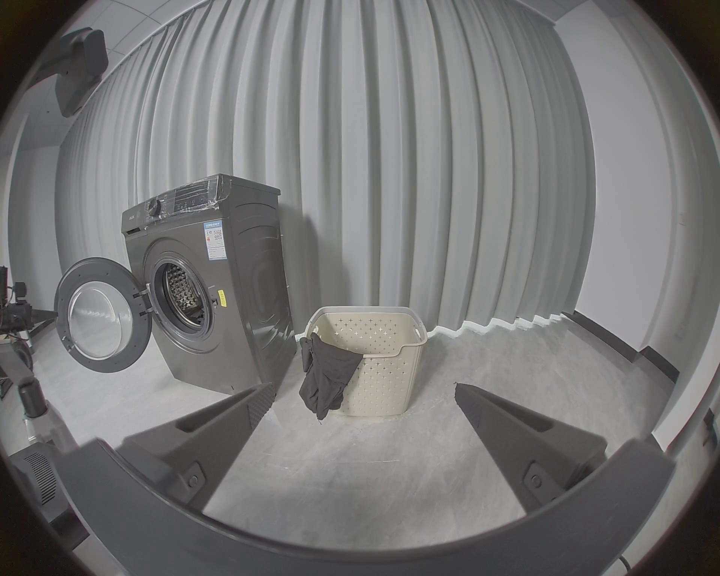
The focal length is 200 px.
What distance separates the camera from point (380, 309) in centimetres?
77.4

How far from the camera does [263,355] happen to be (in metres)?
0.658

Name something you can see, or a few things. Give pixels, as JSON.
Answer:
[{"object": "basket", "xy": [375, 353]}]

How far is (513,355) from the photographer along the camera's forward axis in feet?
3.015

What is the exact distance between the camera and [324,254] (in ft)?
3.358

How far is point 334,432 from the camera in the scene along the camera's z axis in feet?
1.960

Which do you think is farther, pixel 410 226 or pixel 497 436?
pixel 410 226

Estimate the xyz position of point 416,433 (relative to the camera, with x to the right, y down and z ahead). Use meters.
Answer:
(0.196, 0.524, 0.580)

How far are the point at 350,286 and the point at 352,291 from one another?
0.037 metres

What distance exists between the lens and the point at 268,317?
724mm

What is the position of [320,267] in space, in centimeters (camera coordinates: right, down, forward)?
(-21.6, -10.8, 102.9)

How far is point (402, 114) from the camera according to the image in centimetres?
75.5

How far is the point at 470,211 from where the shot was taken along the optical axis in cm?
93.9

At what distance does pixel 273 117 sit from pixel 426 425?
158.1 cm

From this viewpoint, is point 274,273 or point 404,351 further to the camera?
point 274,273

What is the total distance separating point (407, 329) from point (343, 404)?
37.6 centimetres

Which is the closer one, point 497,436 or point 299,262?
point 497,436

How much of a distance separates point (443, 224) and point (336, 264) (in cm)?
63.1
